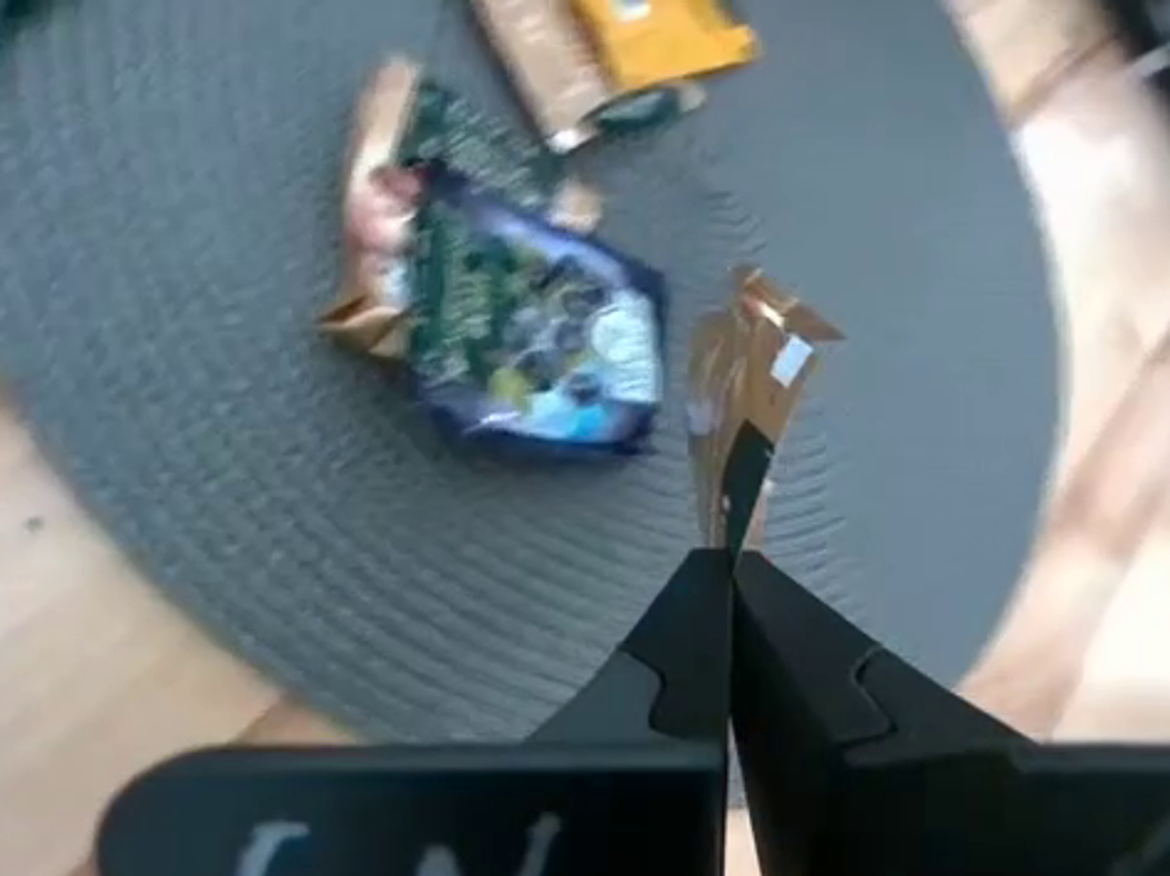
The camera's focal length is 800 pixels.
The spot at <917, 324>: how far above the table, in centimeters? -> 0.0 centimeters
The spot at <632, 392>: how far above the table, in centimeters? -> 1.6 centimeters
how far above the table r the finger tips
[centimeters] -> 8.9 centimeters
